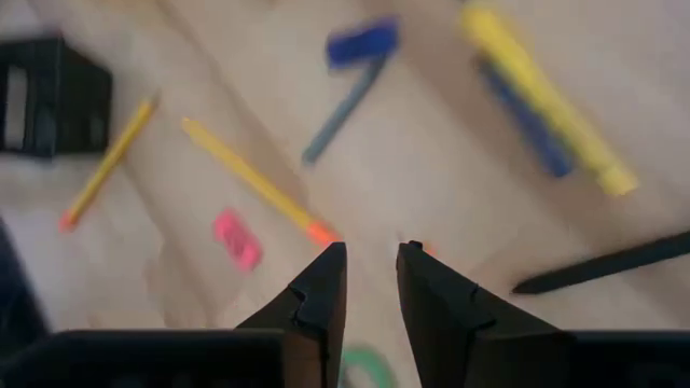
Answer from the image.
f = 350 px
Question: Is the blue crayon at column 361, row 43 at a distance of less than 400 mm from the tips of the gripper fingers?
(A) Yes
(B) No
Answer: A

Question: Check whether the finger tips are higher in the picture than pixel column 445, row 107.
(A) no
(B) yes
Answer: A

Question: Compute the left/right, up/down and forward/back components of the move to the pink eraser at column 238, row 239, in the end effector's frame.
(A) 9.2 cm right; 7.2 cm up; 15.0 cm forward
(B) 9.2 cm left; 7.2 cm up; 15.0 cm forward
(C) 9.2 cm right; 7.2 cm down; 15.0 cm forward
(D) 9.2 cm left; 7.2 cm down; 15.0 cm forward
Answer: D

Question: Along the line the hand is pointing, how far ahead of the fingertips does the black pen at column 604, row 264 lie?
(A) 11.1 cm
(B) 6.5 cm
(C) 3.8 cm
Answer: B

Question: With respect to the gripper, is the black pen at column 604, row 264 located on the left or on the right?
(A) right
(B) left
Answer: A

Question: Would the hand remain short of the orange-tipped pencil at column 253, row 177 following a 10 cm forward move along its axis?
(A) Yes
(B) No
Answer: A

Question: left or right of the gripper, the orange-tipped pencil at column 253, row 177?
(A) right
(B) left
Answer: B

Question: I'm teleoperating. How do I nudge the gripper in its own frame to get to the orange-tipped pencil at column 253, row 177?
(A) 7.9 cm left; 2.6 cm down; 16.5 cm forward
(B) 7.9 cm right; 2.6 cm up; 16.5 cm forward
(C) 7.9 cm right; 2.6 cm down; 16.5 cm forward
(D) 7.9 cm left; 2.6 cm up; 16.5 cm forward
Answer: A

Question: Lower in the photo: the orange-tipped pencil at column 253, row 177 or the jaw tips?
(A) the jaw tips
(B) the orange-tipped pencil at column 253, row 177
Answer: A

